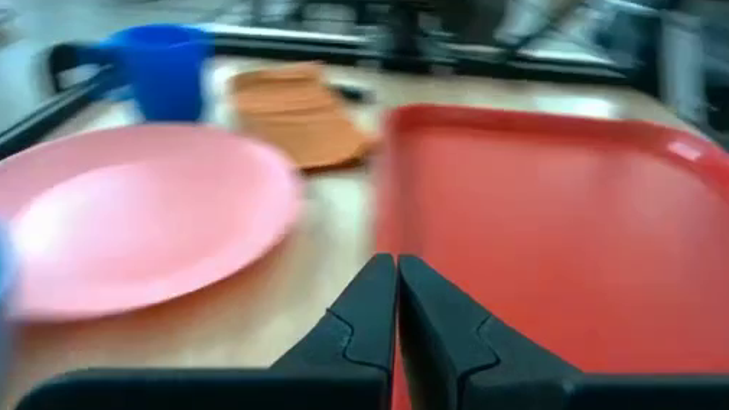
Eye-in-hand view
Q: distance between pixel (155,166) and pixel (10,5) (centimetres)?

About 459.3 cm

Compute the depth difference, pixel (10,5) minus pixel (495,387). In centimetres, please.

About 368.4 cm

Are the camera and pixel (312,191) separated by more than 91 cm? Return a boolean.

False

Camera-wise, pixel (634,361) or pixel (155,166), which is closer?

Pixel (634,361)

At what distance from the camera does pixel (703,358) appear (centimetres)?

About 27.5 cm

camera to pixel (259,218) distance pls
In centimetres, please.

About 35.4 cm

